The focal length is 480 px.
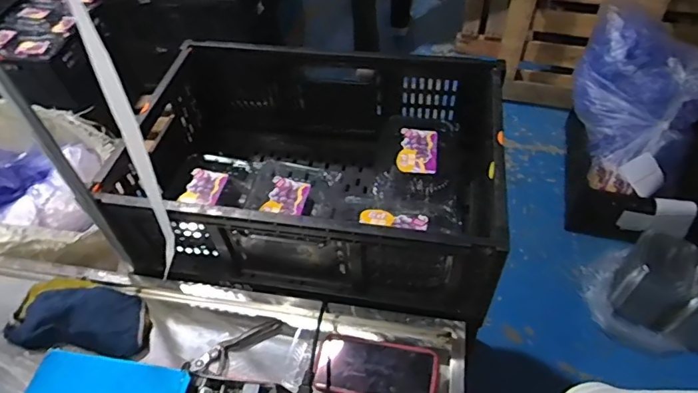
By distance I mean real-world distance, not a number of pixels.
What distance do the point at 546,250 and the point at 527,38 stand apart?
1.10 metres

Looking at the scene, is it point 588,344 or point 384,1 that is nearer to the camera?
point 588,344

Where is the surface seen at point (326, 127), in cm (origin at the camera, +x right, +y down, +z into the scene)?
(-4.8, -14.7, 101.7)

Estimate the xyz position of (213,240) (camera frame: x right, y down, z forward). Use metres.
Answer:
(-0.211, 0.069, 0.743)

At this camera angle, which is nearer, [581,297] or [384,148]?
[384,148]

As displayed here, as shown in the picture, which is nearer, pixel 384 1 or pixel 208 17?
pixel 208 17

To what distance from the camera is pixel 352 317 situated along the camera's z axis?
725mm

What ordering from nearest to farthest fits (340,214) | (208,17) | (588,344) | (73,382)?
(73,382) < (340,214) < (588,344) < (208,17)

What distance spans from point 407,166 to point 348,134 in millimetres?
214

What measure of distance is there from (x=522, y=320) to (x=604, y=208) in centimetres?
52.5

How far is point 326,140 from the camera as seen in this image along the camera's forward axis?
40.67 inches

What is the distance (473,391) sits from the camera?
4.960 ft

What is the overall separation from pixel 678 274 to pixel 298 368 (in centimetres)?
123.2

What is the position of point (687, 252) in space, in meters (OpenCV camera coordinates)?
(1.004, 0.165, 1.415)

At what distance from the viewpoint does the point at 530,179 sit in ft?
6.44

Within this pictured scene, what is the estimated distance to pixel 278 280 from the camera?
0.78 meters

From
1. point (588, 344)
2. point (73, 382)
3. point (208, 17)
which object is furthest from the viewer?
point (208, 17)

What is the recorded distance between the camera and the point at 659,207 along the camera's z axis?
1.59m

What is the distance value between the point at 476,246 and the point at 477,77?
15.16 inches

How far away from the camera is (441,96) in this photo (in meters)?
0.91

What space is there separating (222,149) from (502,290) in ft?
3.60

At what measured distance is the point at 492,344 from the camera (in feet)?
5.09

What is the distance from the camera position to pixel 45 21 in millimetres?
2006
